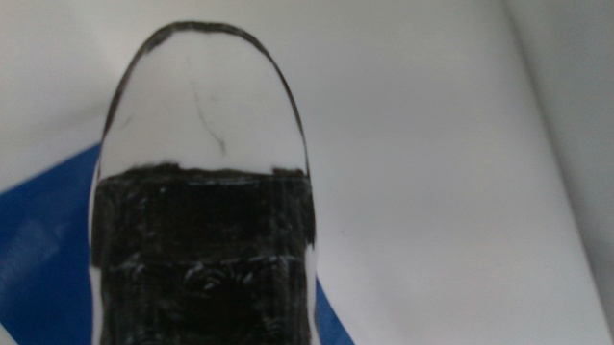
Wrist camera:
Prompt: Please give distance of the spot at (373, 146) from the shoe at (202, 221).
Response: 152 millimeters

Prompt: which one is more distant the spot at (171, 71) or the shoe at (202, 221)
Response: the spot at (171, 71)

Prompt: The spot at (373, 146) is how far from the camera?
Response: 220 millimeters

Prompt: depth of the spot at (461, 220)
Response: 242 millimeters

